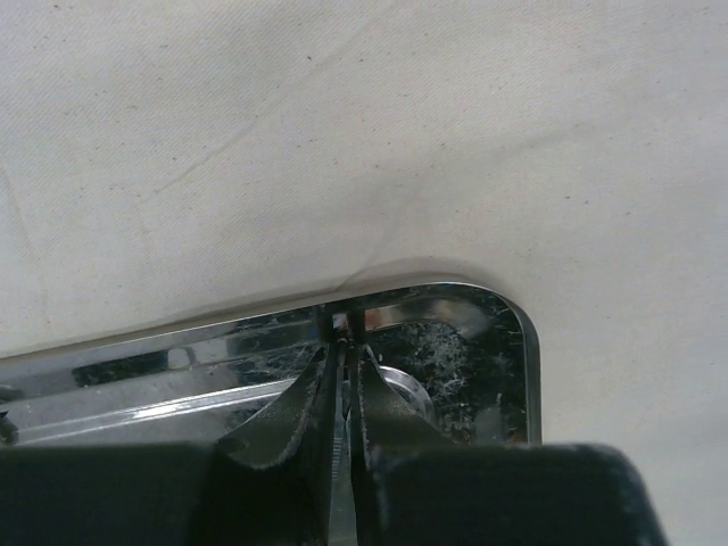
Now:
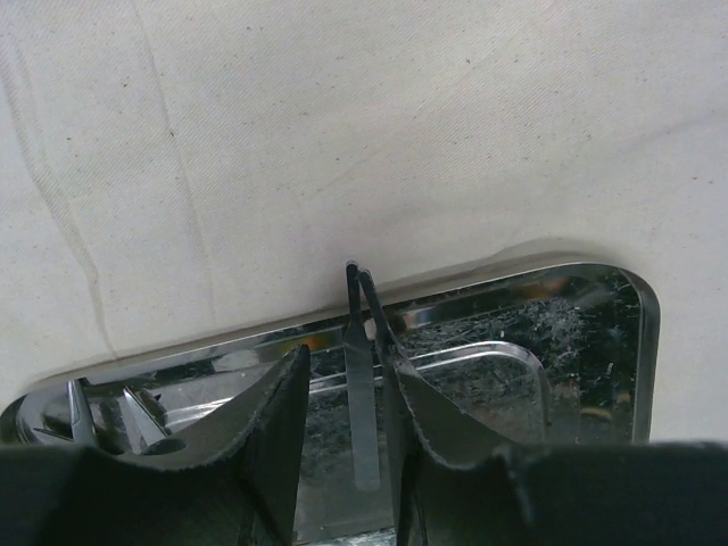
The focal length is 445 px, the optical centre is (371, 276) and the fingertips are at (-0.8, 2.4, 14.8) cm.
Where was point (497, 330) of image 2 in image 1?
[375, 353]
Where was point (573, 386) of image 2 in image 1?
[464, 416]
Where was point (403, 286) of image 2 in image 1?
[260, 300]
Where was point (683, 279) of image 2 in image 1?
[567, 306]
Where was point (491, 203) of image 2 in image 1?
[346, 213]
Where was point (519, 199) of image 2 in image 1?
[375, 211]
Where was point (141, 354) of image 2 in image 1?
out of view
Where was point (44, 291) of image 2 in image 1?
out of view
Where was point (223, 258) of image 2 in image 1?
[56, 263]
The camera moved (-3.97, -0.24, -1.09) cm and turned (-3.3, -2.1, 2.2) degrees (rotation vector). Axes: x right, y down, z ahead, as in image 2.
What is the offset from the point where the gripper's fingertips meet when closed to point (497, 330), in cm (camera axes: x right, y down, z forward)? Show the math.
In image 1: (375, 353)
Lens distortion: small
Without the rotation = (375, 353) rotated by (3.3, 2.1, -2.2) degrees = (394, 326)
Parallax in x = 394 - 497 = -103 px
Pixels from centre = 394 - 371 = 23 px
Depth = (focal length · move right - pixels from centre · move ahead) / parallax = (445 · (-3.97) - 23 · (-1.09)) / (-103) = (-1766.65 - (-25.07)) / (-103) = -1741.58 / (-103) = 16.9 cm
Right of the camera = (x - centre x) · depth / focal length = (497 - 371) · 16.9 / 445 = 4.8 cm
Down from the camera = (y - centre y) · depth / focal length = (330 - 276) · 16.9 / 445 = 2.1 cm
Offset = (right, down, depth) - fingertips = (4.8, 2.1, 16.9) - (-0.8, 2.4, 14.8) = (5.6, -0.3, 2.1) cm
Between the fingers? no
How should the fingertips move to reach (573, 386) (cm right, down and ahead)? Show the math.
In image 1: (464, 416)
Lens distortion: small
Without the rotation = (464, 416) rotated by (3.3, 2.1, -2.2) degrees = (484, 385)
Parallax in x = 484 - 573 = -89 px
Pixels from centre = 484 - 371 = 113 px
Depth = (focal length · move right - pixels from centre · move ahead) / parallax = (445 · (-3.97) - 113 · (-1.09)) / (-89) = (-1766.65 - (-123.17)) / (-89) = -1643.48 / (-89) = 18.5 cm
Right of the camera = (x - centre x) · depth / focal length = (573 - 371) · 18.5 / 445 = 8.4 cm
Down from the camera = (y - centre y) · depth / focal length = (386 - 276) · 18.5 / 445 = 4.6 cm
Offset = (right, down, depth) - fingertips = (8.4, 4.6, 18.5) - (-0.8, 2.4, 14.8) = (9.2, 2.2, 3.7) cm
Between the fingers? no
